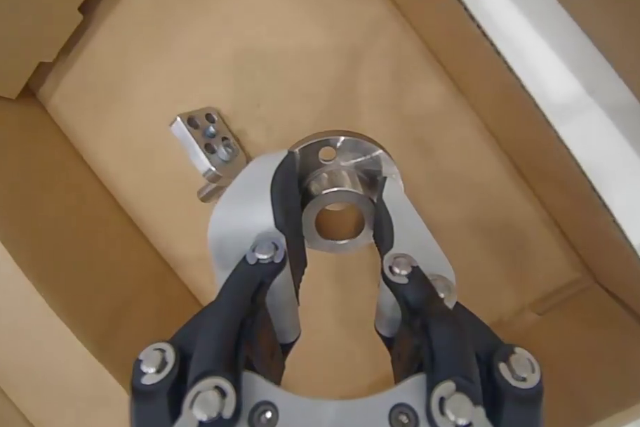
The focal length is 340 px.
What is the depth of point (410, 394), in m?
0.064
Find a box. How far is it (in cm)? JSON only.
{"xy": [40, 222], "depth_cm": 16.3}
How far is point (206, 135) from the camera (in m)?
0.168
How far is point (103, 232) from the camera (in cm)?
18.5
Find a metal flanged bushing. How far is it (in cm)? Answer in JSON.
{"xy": [342, 168], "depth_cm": 13.2}
